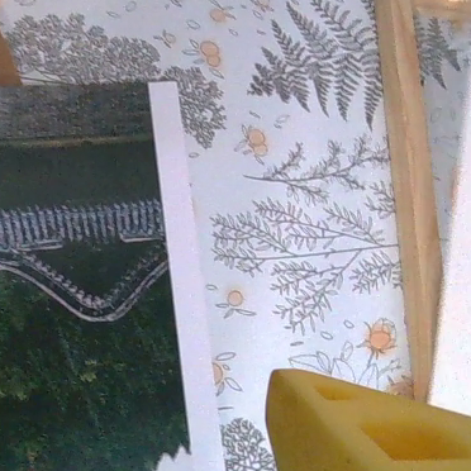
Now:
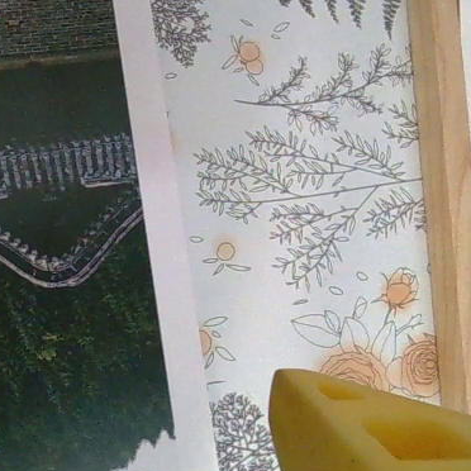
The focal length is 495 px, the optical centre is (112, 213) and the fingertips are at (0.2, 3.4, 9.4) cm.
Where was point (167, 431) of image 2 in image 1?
[184, 447]
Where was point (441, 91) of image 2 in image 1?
[411, 172]
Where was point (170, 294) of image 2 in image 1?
[189, 331]
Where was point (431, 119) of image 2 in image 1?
[404, 195]
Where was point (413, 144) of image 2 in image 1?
[391, 216]
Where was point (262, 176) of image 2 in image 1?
[266, 238]
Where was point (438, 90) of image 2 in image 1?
[409, 171]
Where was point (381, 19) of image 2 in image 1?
[363, 114]
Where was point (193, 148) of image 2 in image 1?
[210, 213]
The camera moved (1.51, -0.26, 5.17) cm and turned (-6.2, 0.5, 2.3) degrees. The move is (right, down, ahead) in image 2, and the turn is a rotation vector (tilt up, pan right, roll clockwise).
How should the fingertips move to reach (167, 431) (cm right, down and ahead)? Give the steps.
Match in image 1: (184, 447)
Lens distortion: small
Without the rotation = (184, 447) rotated by (6.2, -0.5, -2.3) degrees = (184, 381)
Disparity in y = 381 − 431 = -50 px
Pixels from centre = 381 − 213 = 168 px
Depth = (focal length × move down − pixels from centre × move ahead) / disparity = (495 × (-0.26) − 168 × 5.17) / (-50) = (-128.7 − 868.56) / (-50) = -997.26 / (-50) = 19.9 cm
Right of the camera = (x − centre x) × depth / focal length = (167 − 112) × 19.9 / 495 = 2.2 cm
Down from the camera = (y − centre y) × depth / focal length = (431 − 213) × 19.9 / 495 = 8.8 cm
Offset = (right, down, depth) − fingertips = (2.2, 8.8, 19.9) − (0.2, 3.4, 9.4) = (2.0, 5.4, 10.5) cm
Between the fingers? no
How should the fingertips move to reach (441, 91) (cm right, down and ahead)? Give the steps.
Match in image 1: (411, 172)
Lens distortion: small
Without the rotation = (411, 172) rotated by (6.2, -0.5, -2.3) degrees = (407, 106)
Disparity in x = 407 − 441 = -34 px
Pixels from centre = 407 − 112 = 295 px
Depth = (focal length × move right − pixels from centre × move ahead) / disparity = (495 × 1.51 − 295 × 5.17) / (-34) = (747.45 − 1525.15) / (-34) = -777.7 / (-34) = 22.9 cm
Right of the camera ≈ 15.4 cm
Down from the camera ≈ -5.7 cm
Offset = (right, down, depth) − fingertips = (15.4, -5.7, 22.9) − (0.2, 3.4, 9.4) = (15.2, -9.1, 13.5) cm
Between the fingers? no
